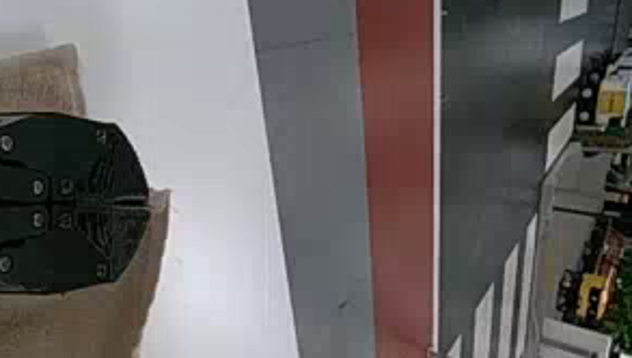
The distance from the camera to the surface at (583, 162) is 8.26 m.
Looking at the surface at (510, 141) and the surface at (415, 309), the one further back is the surface at (510, 141).
From the lens, the surface at (186, 311) is about 0.42 m away.
The estimated distance from the surface at (622, 203) to the surface at (624, 35) is 6.07 m.
Between the surface at (415, 309) and the surface at (510, 141), the distance is 2.28 m.
The surface at (622, 203) appears at a camera distance of 7.84 m.
The distance of the surface at (9, 46) from the surface at (583, 162) is about 9.34 m.
The estimated depth of the surface at (9, 46) from the camera is 0.28 m.
